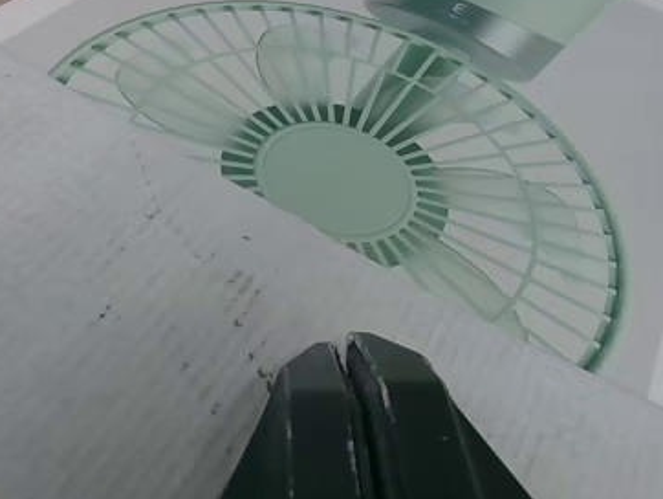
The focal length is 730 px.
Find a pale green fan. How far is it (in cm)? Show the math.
Pixel: (337, 114)
Edge pixels: (158, 13), (618, 271)
Size in pixels = sqrt((618 - 158)^2 + (271 - 13)^2) = 527 px
True size ≈ 10.7 cm
Depth = focal length * true size / size in pixels = 730 * 10.7 / 527 = 14.8 cm
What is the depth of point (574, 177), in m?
0.147
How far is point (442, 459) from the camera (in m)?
0.070
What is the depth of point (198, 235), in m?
0.116
